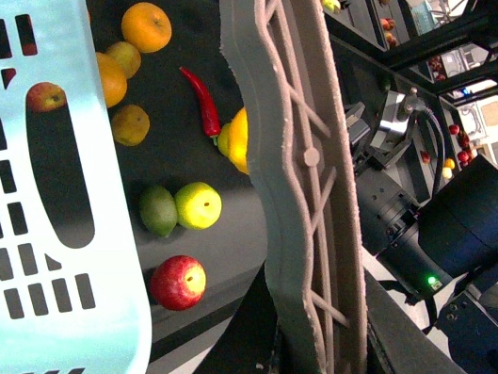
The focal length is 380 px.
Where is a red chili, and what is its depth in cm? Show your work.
Pixel: (212, 128)
Opposite edges: (191, 72), (216, 136)
Apparent size = sqrt((216 - 191)^2 + (136 - 72)^2) = 69 px
Real size: about 13.1 cm
Depth = focal length * real size / apparent size = 380 * 13.1 / 69 = 72.1 cm
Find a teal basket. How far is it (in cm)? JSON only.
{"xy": [61, 314], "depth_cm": 24.6}
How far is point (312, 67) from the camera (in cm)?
7.0
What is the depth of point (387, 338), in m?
0.06
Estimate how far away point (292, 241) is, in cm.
6.5
